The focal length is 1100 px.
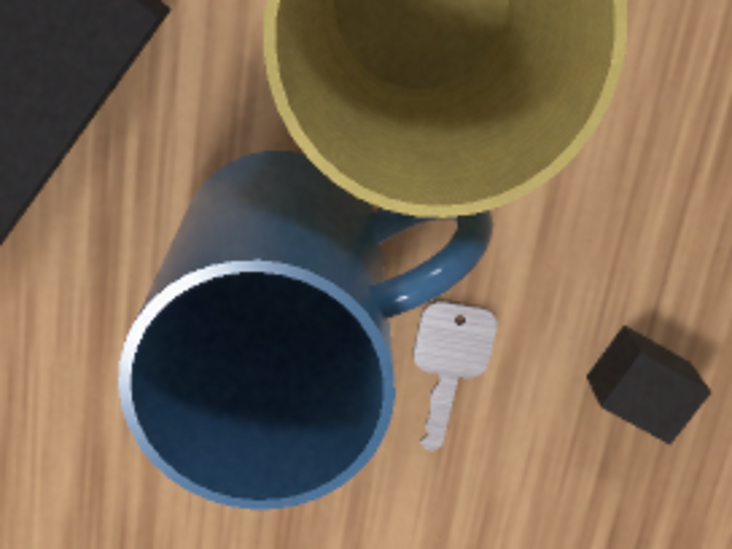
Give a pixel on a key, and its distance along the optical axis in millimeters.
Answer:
[450,356], 400 millimeters

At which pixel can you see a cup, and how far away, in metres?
(445,28), 0.361 metres

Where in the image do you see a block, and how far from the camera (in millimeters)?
[647, 386], 381 millimeters

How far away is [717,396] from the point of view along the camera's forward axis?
41.1cm

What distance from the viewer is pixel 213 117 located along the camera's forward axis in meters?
0.373

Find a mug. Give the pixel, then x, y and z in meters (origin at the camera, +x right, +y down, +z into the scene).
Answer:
[275,345], at (-0.032, 0.026, 0.391)

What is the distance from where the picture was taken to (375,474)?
0.420m

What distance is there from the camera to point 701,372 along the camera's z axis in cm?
40.8
